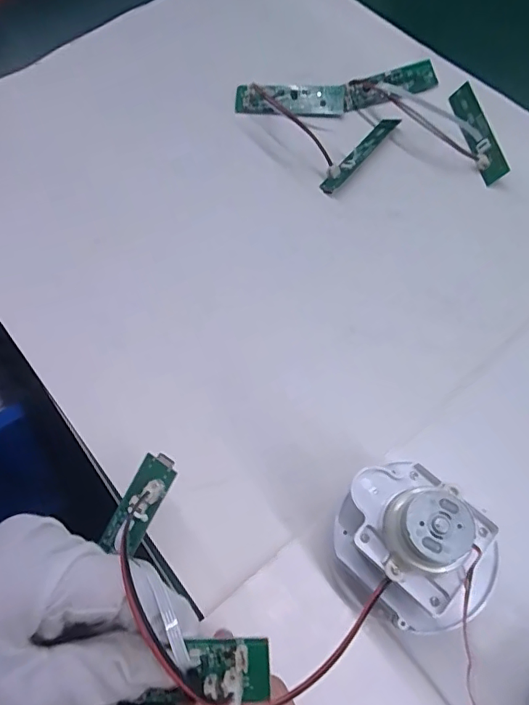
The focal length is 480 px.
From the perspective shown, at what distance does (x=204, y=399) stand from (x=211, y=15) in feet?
1.427

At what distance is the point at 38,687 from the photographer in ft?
0.502

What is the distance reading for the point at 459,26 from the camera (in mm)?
1305

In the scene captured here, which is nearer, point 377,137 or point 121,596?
point 121,596

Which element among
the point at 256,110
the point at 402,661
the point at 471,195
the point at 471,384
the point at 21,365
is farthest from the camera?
the point at 21,365

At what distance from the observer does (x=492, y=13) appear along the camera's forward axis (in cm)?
128.7

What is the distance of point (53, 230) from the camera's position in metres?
0.561

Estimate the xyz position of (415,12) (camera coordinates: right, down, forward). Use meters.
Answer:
(0.386, -0.871, 1.239)

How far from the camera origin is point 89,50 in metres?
0.435

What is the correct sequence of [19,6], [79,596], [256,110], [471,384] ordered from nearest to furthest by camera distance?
[79,596] < [471,384] < [256,110] < [19,6]

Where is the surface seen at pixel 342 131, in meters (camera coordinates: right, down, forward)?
(0.058, -0.165, 0.363)

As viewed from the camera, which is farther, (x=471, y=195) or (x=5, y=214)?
(x=5, y=214)

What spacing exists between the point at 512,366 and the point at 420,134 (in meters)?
0.190

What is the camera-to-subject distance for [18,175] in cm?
50.1

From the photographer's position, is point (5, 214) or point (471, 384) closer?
point (471, 384)

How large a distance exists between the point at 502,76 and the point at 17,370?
1539mm

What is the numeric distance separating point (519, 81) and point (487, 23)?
0.735 feet

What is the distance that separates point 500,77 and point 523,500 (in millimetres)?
1586

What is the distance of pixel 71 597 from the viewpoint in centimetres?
15.3

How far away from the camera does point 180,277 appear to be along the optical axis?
25.61 inches

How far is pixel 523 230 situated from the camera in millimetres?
327

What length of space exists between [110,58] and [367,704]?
530 mm

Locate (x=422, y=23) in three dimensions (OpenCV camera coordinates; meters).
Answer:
(0.416, -0.868, 1.279)
